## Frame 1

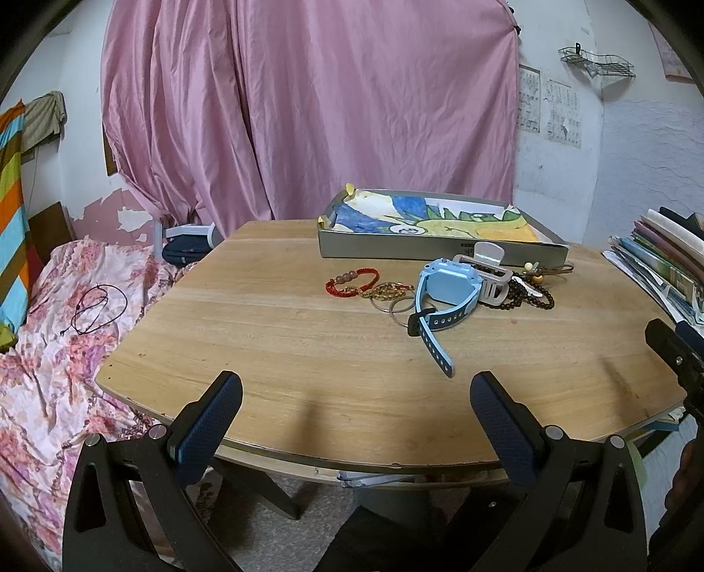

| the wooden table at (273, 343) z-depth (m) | 0.211 |
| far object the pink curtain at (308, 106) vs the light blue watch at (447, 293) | pink curtain |
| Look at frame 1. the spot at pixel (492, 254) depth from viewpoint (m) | 0.252 |
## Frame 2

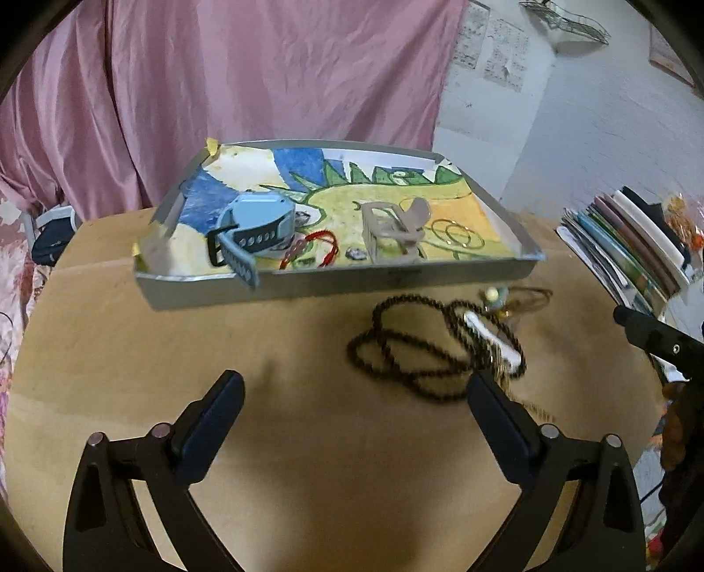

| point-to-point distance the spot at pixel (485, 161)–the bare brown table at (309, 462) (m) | 1.141 |
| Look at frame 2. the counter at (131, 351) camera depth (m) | 0.134 |
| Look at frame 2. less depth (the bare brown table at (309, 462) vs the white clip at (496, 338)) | bare brown table |
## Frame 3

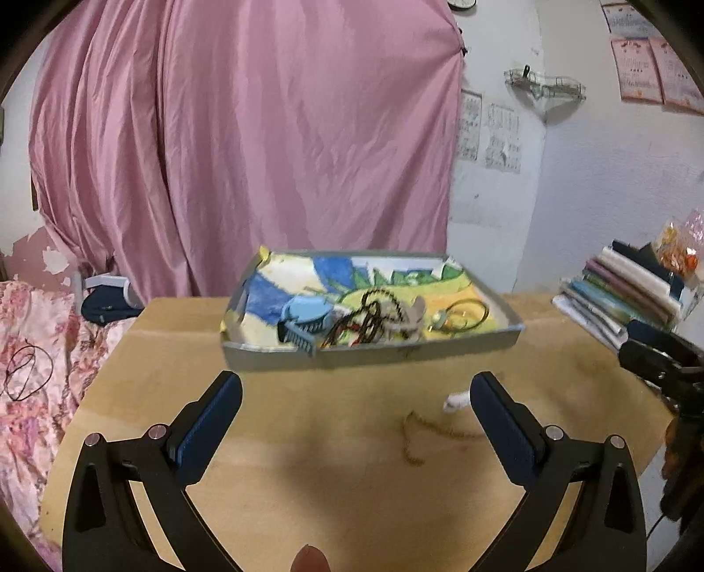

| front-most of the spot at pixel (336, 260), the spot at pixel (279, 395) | spot at pixel (279, 395) |
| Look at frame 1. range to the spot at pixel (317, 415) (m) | 0.157 |
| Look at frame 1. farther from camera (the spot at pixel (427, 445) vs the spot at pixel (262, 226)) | spot at pixel (262, 226) |
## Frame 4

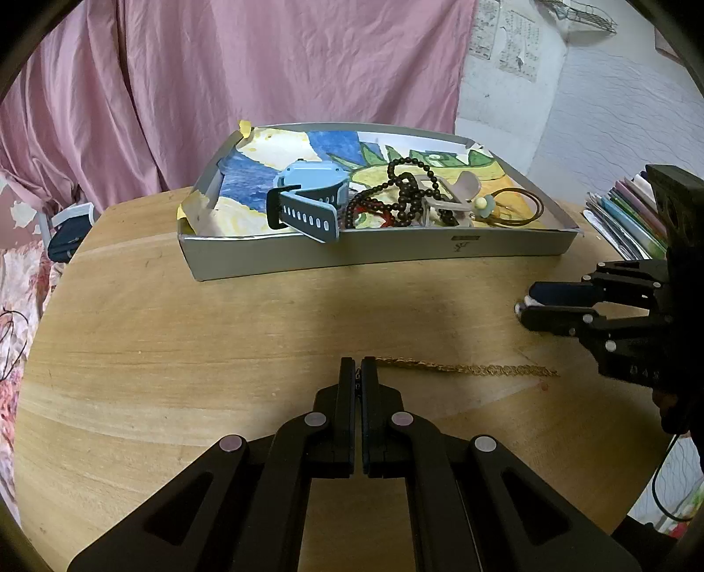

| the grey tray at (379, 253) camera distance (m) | 0.173 |
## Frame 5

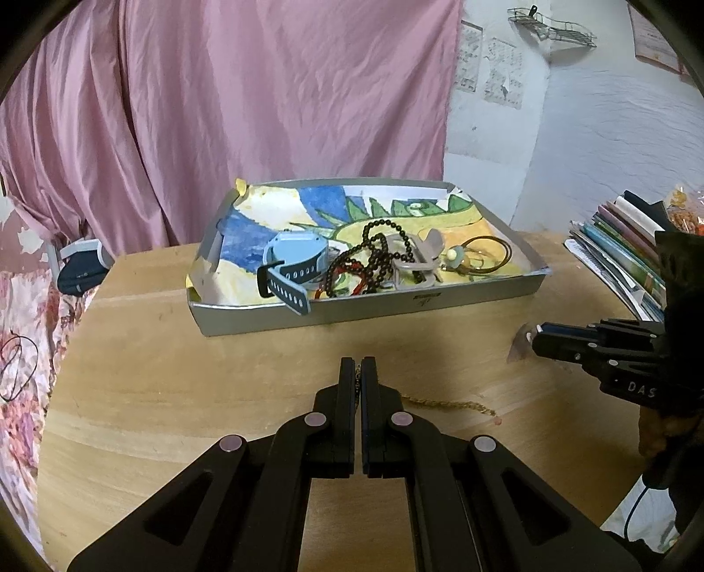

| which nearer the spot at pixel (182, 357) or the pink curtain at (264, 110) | spot at pixel (182, 357) |
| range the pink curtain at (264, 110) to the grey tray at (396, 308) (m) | 0.713 |
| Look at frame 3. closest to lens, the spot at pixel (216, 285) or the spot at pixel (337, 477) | spot at pixel (337, 477) |
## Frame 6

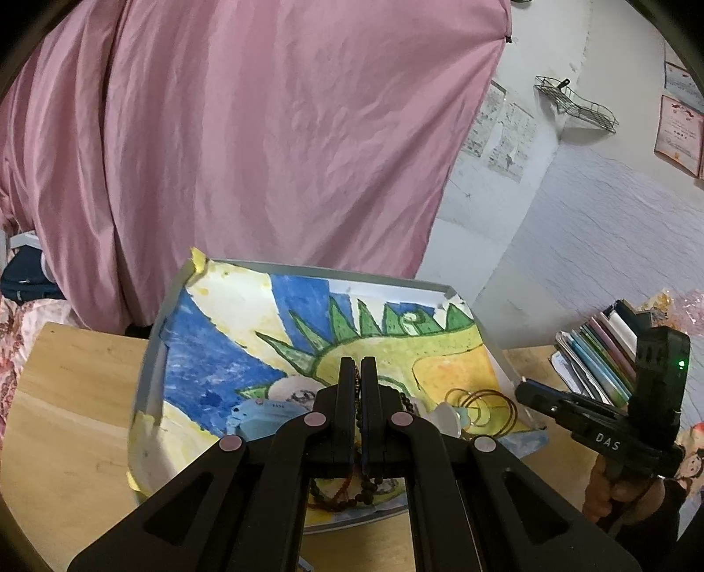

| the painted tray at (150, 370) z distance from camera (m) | 0.151 |
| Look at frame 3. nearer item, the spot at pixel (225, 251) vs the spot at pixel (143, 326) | spot at pixel (143, 326) |
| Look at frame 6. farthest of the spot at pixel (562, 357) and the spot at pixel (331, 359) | spot at pixel (562, 357) |
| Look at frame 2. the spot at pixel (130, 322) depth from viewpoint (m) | 0.147 |
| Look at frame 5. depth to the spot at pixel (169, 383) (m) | 0.160 |
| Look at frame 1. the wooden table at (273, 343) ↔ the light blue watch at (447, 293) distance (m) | 0.159 |
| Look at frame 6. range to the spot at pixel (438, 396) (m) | 0.252 |
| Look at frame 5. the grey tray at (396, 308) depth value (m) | 0.217 |
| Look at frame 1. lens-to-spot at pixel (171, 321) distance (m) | 0.233 |
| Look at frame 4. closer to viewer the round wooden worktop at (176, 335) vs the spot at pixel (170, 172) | round wooden worktop at (176, 335) |
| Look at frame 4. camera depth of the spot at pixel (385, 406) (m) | 0.088 |
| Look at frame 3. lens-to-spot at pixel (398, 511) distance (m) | 0.142 |
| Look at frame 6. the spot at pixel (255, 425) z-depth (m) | 0.143 |
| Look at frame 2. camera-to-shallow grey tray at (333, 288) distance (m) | 0.186 |
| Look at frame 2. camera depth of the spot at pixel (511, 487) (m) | 0.115 |
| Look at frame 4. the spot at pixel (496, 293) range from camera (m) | 0.178 |
